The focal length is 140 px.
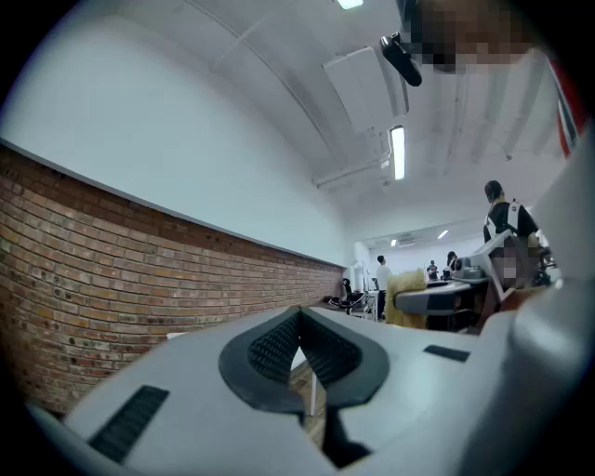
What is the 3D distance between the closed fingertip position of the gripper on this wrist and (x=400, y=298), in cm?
12.2

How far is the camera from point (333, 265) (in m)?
3.03

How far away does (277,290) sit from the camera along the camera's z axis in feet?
4.82

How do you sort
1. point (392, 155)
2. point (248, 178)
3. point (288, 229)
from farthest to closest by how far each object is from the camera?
point (392, 155) → point (288, 229) → point (248, 178)

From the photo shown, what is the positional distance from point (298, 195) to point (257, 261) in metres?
1.13

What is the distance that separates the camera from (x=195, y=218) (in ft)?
2.54

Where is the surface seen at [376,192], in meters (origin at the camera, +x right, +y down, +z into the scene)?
(2.102, -1.226, 3.394)

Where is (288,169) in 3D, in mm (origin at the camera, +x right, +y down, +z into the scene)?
(-125, -960, 1838)

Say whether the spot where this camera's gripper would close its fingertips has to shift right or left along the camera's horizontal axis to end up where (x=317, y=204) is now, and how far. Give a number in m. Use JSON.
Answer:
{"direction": "right", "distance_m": 0.349}

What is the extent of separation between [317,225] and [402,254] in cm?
453.1

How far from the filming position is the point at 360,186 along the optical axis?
317.2 centimetres

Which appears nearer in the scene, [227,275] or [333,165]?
[227,275]

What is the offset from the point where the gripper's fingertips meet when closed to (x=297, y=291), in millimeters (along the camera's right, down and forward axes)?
(-17, 638, 1653)

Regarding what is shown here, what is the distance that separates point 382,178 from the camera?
2558mm

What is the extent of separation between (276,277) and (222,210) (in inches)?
35.30

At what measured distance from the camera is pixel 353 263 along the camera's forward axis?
3616 millimetres

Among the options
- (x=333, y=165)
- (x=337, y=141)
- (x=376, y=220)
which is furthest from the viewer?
(x=376, y=220)

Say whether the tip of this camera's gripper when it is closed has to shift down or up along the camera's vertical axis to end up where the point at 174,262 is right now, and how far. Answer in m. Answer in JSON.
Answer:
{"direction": "down", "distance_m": 0.101}

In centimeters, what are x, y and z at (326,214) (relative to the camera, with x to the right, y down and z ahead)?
(59.2, -49.3, 280.2)

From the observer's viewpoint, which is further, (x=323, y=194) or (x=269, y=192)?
(x=323, y=194)

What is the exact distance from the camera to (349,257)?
3.70 m

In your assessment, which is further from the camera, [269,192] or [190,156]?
[269,192]

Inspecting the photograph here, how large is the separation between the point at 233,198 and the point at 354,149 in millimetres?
2470

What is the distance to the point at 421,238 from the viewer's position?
4381 millimetres

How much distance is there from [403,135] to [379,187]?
1.77 metres

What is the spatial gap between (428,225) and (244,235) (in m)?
4.00

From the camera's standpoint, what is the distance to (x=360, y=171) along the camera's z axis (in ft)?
7.13
